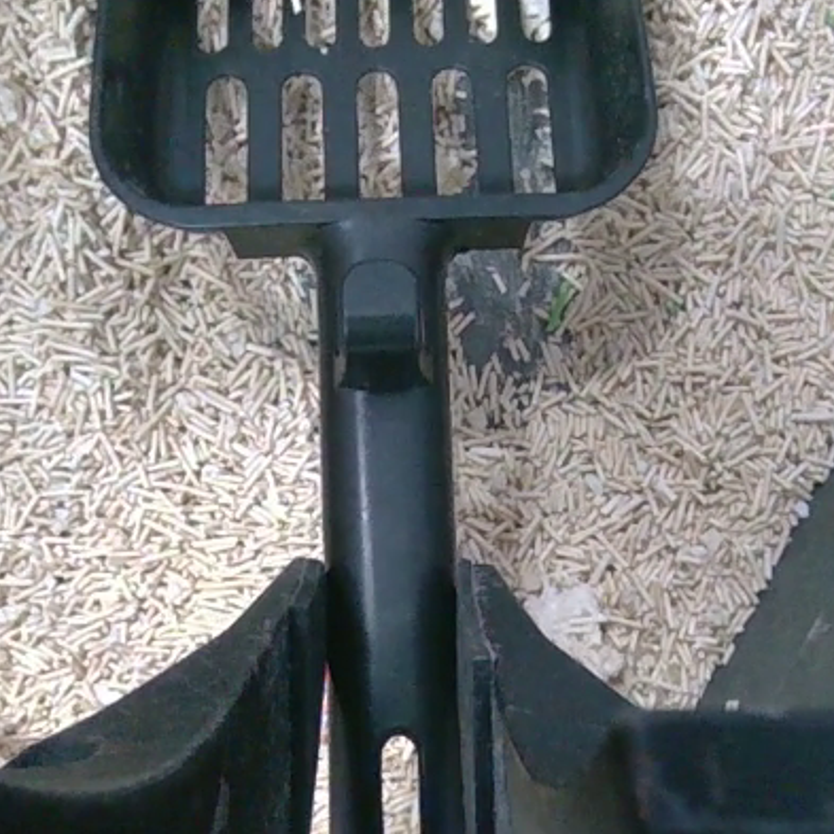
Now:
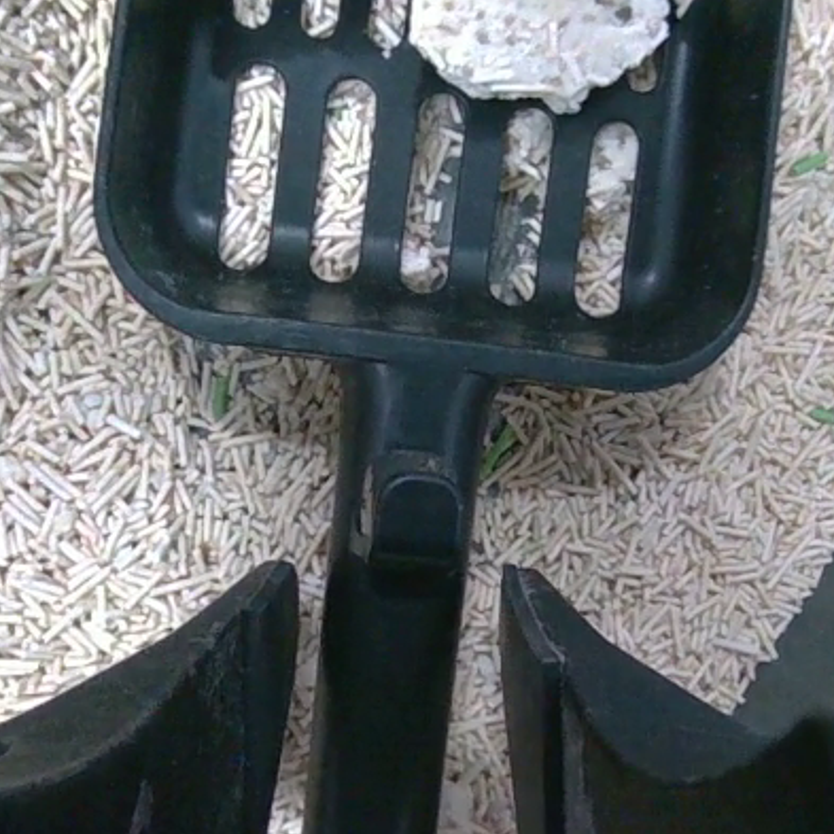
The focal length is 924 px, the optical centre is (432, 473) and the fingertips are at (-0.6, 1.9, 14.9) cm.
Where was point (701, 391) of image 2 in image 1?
[716, 200]
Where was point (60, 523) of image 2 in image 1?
[229, 430]
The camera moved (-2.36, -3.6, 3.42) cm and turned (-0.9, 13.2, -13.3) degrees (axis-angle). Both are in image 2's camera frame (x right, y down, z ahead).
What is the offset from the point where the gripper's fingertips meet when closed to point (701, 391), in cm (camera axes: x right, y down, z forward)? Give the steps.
In image 1: (716, 200)
Lens distortion: small
Corrected for the turn = (716, 200) rotated by (0.9, -13.2, 13.3) degrees = (551, 244)
Parallax in x = 551 − 701 = -150 px
Pixels from centre = 551 − 432 = 119 px
Depth = (focal length × move right − pixels from centre × move ahead) / parallax = (924 × (-2.36) − 119 × 3.42) / (-150) = (-2180.64 − 406.98) / (-150) = -2587.62 / (-150) = 17.3 cm
Right of the camera = (x − centre x) × depth / focal length = (701 − 432) × 17.3 / 924 = 5.0 cm
Down from the camera = (y − centre y) × depth / focal length = (391 − 473) × 17.3 / 924 = -1.5 cm
From the fingertips = (right, down, depth) − fingertips = (5.0, -1.5, 17.3) − (-0.6, 1.9, 14.9) = (5.6, -3.4, 2.4) cm
Between the fingers? no
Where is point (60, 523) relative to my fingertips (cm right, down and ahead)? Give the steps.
In image 1: (229, 430)
Lens distortion: small
Corrected for the turn = (229, 430) rotated by (0.9, -13.2, 13.3) degrees = (10, 336)
Parallax in y = 336 − 523 = -187 px
Pixels from centre = 336 − 473 = -137 px
Depth = (focal length × move down − pixels from centre × move ahead) / parallax = (924 × (-3.6) − (-137) × 3.42) / (-187) = (-3326.4 − (-468.54)) / (-187) = -2857.86 / (-187) = 15.3 cm
Right of the camera = (x − centre x) × depth / focal length = (60 − 432) × 15.3 / 924 = -6.2 cm
Down from the camera = (y − centre y) × depth / focal length = (523 − 473) × 15.3 / 924 = 0.8 cm
From the fingertips = (right, down, depth) − fingertips = (-6.2, 0.8, 15.3) − (-0.6, 1.9, 14.9) = (-5.6, -1.1, 0.4) cm
Between the fingers? no
